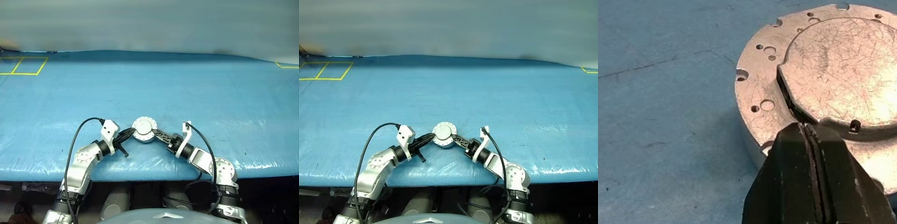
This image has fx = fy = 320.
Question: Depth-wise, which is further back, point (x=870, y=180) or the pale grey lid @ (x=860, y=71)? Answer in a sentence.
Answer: Of point (x=870, y=180) and the pale grey lid @ (x=860, y=71), the one farther from the camera is the pale grey lid @ (x=860, y=71).

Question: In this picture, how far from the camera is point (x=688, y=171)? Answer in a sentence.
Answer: The z-distance from the camera to point (x=688, y=171) is 13.4 cm.

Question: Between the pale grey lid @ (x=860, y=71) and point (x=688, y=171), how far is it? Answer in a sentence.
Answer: Between point (x=688, y=171) and the pale grey lid @ (x=860, y=71), the distance is 8.0 cm.

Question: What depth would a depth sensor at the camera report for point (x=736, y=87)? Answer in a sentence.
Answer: Point (x=736, y=87) sits 12.5 cm from the camera.

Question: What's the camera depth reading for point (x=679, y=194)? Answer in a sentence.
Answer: Point (x=679, y=194) sits 12.6 cm from the camera.

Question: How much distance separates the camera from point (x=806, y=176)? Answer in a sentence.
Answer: Point (x=806, y=176) is at a depth of 6.8 cm.

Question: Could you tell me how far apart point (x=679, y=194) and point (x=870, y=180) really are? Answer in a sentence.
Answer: The estimated distance from point (x=870, y=180) to point (x=679, y=194) is 8.0 cm.

